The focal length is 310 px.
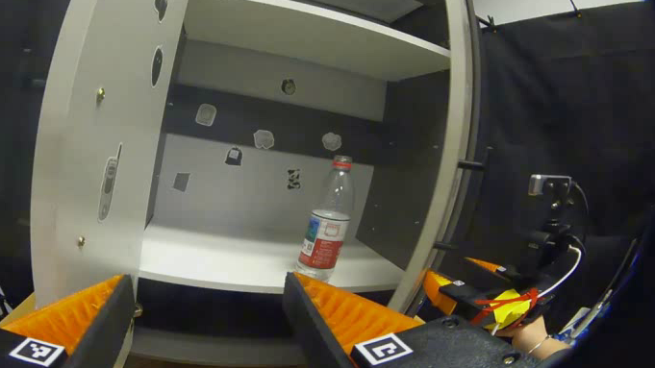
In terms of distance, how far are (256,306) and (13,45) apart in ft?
3.397

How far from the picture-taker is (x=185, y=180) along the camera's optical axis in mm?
605

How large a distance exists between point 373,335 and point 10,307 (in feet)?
3.798

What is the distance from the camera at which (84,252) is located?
5.31 inches

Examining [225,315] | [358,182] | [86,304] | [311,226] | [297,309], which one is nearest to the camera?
[86,304]

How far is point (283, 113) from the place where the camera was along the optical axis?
65.6 cm

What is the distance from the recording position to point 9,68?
1.409 ft

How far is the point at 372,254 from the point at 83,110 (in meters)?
0.659

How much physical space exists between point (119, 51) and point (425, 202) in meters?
0.558

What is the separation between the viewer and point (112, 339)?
0.304ft

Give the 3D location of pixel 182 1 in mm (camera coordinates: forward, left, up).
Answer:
(264, 151, 238)

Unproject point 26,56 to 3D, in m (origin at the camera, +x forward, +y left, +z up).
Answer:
(0.468, 0.809, 0.387)

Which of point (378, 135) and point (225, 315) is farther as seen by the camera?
point (378, 135)

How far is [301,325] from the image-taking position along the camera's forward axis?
12.7 centimetres

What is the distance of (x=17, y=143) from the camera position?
50.0 centimetres

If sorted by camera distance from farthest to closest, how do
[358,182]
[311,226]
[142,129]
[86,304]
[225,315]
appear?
[358,182]
[225,315]
[311,226]
[142,129]
[86,304]

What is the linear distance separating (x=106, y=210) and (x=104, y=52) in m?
0.121

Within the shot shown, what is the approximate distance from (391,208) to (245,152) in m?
0.353

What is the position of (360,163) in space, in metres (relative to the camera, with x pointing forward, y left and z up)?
(0.752, -0.081, 0.052)

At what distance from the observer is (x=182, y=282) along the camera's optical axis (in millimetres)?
386

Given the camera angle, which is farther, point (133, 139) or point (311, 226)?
point (311, 226)

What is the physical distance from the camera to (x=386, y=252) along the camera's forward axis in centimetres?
66.3

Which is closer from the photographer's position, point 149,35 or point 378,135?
point 149,35
